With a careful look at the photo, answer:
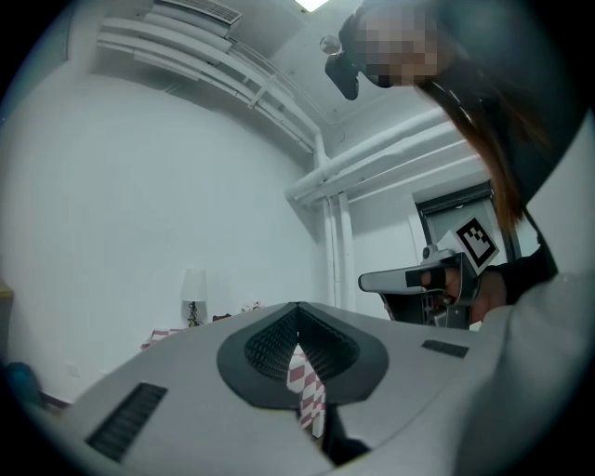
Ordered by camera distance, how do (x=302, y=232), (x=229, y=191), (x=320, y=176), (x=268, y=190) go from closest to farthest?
(x=229, y=191), (x=320, y=176), (x=268, y=190), (x=302, y=232)

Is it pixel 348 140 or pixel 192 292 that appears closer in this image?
pixel 192 292

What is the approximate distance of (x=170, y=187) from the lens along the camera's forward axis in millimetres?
728

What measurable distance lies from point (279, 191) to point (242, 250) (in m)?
0.774

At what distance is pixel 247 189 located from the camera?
1182mm

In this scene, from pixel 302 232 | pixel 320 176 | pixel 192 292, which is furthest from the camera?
pixel 302 232

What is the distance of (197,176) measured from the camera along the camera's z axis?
876 mm

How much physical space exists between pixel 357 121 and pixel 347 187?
1.100 m

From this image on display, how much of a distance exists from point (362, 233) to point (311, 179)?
719 mm

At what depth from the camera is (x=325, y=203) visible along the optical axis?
1476 mm

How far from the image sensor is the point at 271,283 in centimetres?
114.4

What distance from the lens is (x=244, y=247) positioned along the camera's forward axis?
1053 mm

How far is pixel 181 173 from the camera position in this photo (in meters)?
0.792

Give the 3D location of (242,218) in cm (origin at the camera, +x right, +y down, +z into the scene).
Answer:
(-44.4, -15.0, 108.9)

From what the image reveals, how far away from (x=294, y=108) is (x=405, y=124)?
1088 mm

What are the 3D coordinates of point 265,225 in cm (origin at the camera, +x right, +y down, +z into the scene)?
(-28.3, -10.8, 124.1)

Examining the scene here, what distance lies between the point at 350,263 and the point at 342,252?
0.174 m

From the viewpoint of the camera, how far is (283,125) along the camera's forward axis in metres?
1.341

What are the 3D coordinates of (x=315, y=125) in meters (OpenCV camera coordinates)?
(0.217, -1.295, 1.368)

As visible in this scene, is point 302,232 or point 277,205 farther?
point 302,232

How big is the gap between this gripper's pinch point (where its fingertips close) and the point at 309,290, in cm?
144.0

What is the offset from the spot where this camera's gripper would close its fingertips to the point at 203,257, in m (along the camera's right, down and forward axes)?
(-0.627, 0.083, 0.712)

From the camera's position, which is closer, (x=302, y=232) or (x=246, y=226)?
(x=246, y=226)

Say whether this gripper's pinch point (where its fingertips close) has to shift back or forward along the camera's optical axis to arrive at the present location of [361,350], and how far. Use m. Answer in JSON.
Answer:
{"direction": "back", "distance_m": 0.065}

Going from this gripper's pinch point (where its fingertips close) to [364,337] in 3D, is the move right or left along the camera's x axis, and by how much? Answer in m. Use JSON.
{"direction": "right", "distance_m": 0.023}

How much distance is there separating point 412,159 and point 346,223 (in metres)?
0.806

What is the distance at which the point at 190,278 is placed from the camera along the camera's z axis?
2.056ft
